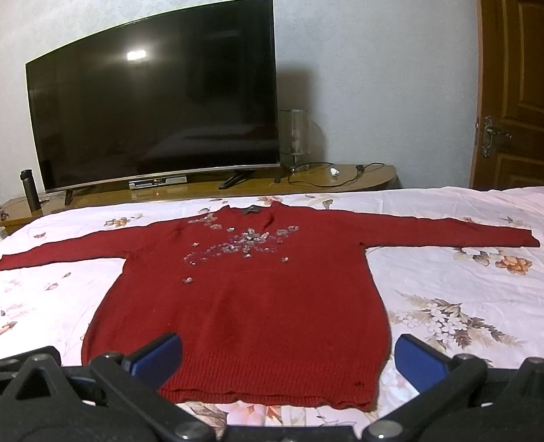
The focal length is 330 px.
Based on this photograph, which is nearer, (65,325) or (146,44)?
(65,325)

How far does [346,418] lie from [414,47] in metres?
1.550

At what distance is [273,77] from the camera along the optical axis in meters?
1.153

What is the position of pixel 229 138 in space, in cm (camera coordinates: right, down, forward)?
(-16.8, -32.5, 124.3)

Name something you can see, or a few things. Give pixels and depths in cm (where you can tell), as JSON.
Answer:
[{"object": "pink floral sheet", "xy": [518, 312], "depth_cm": 35.7}, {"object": "wooden door", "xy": [536, 74], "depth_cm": 105.6}, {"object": "small dark red knit sweater", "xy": [249, 303], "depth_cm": 45.3}, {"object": "glass lamp", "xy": [295, 136]}]

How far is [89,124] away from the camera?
1.223m

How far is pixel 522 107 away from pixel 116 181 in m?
1.897

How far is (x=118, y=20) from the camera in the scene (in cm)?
128.6

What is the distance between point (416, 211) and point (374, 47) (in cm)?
100.2

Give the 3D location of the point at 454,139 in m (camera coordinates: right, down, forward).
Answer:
(0.894, -0.435, 1.406)

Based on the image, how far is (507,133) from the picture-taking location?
1.210 metres

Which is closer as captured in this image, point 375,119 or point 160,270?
point 160,270

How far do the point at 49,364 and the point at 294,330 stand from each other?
13.72 inches

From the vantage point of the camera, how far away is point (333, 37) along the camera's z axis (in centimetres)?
130.9

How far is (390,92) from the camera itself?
1.375m

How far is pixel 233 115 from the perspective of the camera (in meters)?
1.211

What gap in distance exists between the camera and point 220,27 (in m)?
1.086

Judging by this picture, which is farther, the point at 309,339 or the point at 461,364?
the point at 309,339
